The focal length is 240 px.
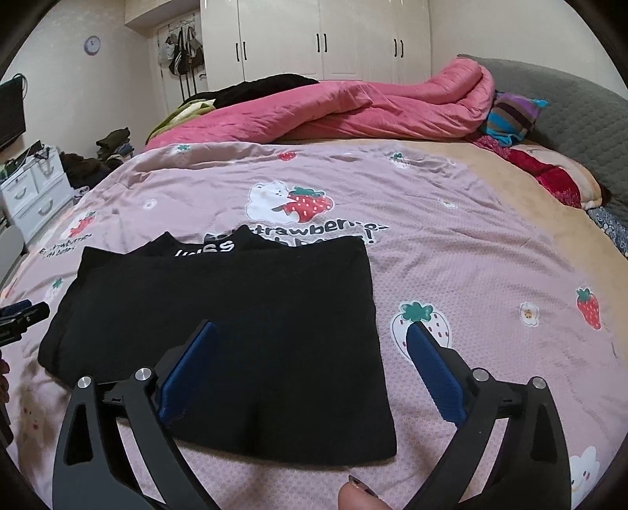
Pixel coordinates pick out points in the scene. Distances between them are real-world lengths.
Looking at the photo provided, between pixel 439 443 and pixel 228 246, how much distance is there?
313 mm

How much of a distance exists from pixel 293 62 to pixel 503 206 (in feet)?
7.88

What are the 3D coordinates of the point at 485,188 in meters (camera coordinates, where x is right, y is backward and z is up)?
(0.382, -0.415, 0.153)

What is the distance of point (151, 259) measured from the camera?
0.938ft

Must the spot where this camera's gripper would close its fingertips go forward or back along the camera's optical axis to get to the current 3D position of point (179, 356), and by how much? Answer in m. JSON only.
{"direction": "back", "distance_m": 0.049}

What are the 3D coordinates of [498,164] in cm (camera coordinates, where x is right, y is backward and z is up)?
(67.1, -62.8, 33.4)

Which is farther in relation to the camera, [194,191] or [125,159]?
[125,159]

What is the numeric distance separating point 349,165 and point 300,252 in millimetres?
320

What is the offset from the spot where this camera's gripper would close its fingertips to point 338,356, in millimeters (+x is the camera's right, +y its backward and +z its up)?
(20, -51, -42)

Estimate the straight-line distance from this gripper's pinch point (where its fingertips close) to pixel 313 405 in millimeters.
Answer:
74

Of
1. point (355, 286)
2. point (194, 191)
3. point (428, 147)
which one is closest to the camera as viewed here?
point (355, 286)

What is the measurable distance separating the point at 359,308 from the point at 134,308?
25.5cm

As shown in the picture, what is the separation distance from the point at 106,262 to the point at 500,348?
52.7 centimetres

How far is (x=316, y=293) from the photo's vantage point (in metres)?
0.23

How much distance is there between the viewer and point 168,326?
0.21 m

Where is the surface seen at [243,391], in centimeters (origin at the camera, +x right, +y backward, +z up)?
(-5.3, -16.1, -10.4)

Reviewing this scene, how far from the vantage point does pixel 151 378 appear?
0.205ft

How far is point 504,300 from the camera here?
0.684 feet

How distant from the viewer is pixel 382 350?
0.19 metres

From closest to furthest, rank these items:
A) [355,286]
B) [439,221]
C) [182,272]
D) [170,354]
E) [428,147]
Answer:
1. [170,354]
2. [355,286]
3. [182,272]
4. [439,221]
5. [428,147]

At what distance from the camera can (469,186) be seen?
43.1 cm

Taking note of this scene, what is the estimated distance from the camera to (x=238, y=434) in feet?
0.44

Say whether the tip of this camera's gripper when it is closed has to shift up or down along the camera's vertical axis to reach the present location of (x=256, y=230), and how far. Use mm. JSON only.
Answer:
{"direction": "up", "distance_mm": 76}

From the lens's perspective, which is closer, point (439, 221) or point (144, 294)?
point (144, 294)

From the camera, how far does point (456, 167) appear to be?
484 mm

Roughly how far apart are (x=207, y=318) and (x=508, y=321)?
316 millimetres

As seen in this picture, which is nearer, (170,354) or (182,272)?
(170,354)
